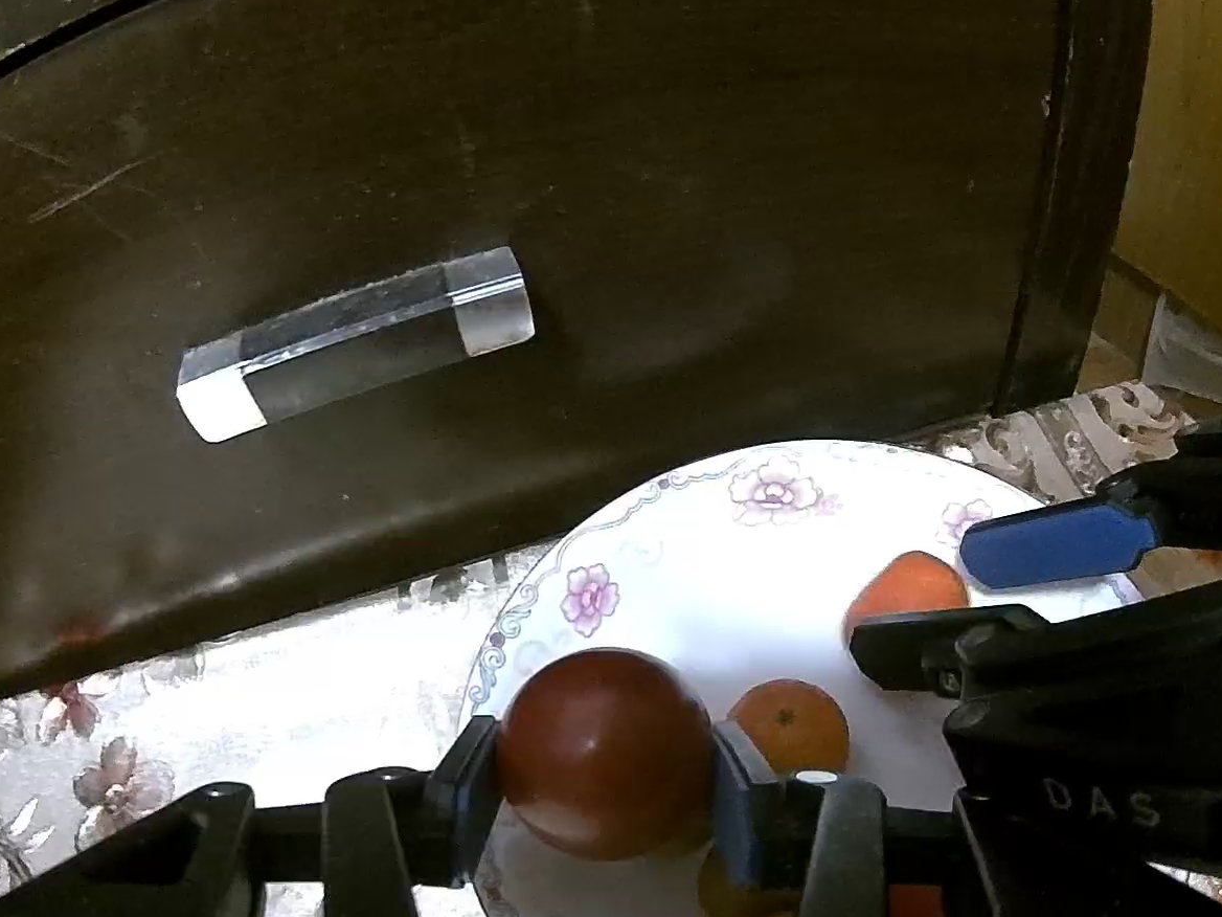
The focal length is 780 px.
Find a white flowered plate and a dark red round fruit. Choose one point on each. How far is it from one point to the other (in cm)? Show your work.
White flowered plate: pixel (729, 568), depth ≈ 22.0 cm
Dark red round fruit: pixel (607, 747), depth ≈ 12.4 cm
Gap in the image plane ≈ 4.5 cm
Depth gap = 22.0 − 12.4 = 9.6 cm
Straight-line distance = √(gap in the image plane² + depth gap²) = √(4.5² + 9.6²) = 10.6 cm
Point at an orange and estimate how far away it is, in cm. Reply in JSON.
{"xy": [793, 719], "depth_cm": 17.0}
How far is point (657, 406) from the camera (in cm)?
23.2
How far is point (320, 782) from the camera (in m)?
0.20
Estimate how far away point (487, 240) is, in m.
0.18
